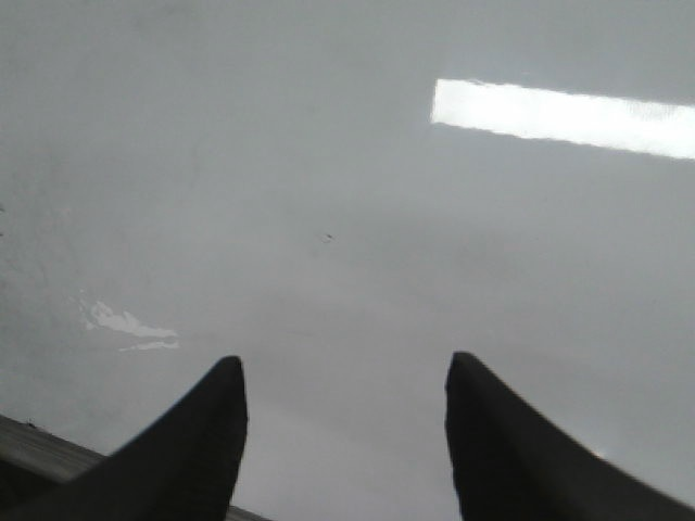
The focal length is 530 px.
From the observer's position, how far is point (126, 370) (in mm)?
289

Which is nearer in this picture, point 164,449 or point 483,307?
point 164,449

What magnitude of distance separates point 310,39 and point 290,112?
4.3 cm

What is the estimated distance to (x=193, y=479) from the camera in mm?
78

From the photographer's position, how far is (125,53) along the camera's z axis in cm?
32.2

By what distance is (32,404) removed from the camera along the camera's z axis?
0.977 ft

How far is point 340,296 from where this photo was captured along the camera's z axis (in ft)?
0.887

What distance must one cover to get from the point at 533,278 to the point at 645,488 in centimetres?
19.2

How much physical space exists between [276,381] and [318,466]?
0.150 ft

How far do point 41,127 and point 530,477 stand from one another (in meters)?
0.348

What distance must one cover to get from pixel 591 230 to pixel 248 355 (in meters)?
0.180

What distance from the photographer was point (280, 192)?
287 millimetres

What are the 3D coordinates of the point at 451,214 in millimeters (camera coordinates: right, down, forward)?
(50, -17, 265)

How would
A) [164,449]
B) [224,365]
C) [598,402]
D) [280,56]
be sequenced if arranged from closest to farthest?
[164,449] < [224,365] < [598,402] < [280,56]

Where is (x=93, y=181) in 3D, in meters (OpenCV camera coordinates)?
(-0.150, -0.039, 0.312)

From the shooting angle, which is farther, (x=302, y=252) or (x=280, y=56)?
(x=280, y=56)

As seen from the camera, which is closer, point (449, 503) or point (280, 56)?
point (449, 503)

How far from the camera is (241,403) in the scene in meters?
0.105

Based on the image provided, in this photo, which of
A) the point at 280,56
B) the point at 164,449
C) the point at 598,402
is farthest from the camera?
the point at 280,56

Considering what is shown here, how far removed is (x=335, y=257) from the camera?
27.4cm

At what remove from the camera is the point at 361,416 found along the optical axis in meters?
0.259

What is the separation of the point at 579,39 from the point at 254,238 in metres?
0.193

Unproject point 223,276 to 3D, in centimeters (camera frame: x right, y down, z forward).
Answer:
(-6.9, 1.5, 28.6)
